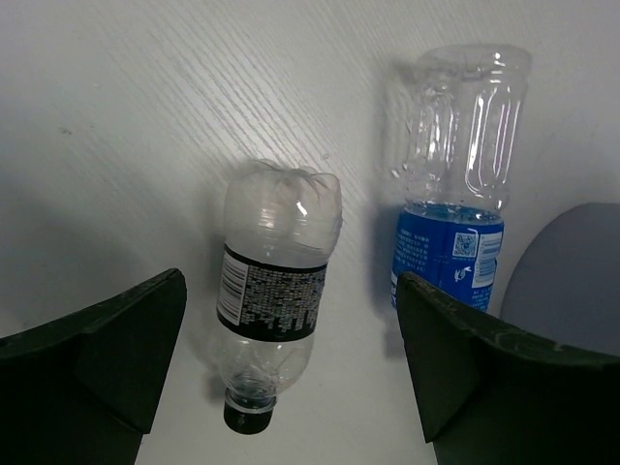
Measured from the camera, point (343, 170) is 24.4 centimetres away.
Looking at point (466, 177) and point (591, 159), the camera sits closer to point (466, 177).
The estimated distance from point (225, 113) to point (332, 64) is 7.2 centimetres.
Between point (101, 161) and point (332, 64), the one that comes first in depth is point (101, 161).
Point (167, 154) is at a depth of 20.6 centimetres.
